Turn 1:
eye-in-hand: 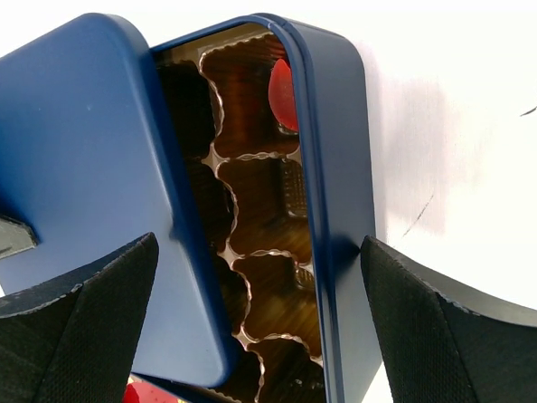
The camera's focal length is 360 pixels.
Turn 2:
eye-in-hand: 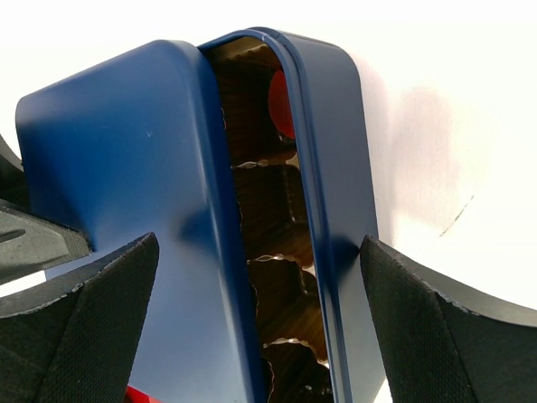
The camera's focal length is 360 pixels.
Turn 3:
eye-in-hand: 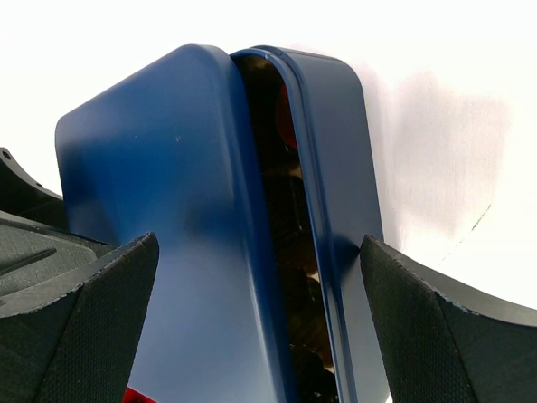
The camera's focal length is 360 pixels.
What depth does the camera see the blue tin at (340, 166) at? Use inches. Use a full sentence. The blue tin at (340, 166) lies at roughly 5.6 inches from the camera.
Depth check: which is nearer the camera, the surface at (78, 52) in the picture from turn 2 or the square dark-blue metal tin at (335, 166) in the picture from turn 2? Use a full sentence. Out of the surface at (78, 52) in the picture from turn 2 and the square dark-blue metal tin at (335, 166) in the picture from turn 2, closest to the camera is the square dark-blue metal tin at (335, 166) in the picture from turn 2.
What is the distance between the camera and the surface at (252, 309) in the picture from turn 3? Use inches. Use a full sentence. The camera sees the surface at (252, 309) in the picture from turn 3 at a depth of 5.6 inches.
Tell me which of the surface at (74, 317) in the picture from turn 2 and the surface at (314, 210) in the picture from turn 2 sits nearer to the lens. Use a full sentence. Out of the surface at (74, 317) in the picture from turn 2 and the surface at (314, 210) in the picture from turn 2, closest to the camera is the surface at (74, 317) in the picture from turn 2.
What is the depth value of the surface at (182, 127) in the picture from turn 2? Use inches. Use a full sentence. The z-distance from the camera to the surface at (182, 127) in the picture from turn 2 is 5.4 inches.
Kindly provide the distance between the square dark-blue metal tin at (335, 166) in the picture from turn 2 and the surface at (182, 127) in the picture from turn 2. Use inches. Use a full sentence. A straight line from the square dark-blue metal tin at (335, 166) in the picture from turn 2 to the surface at (182, 127) in the picture from turn 2 would be 2.4 inches long.
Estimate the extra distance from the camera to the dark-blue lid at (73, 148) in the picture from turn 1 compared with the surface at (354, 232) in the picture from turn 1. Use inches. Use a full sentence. Behind the surface at (354, 232) in the picture from turn 1, at a greater camera distance, sits the dark-blue lid at (73, 148) in the picture from turn 1, by 0.9 inches.
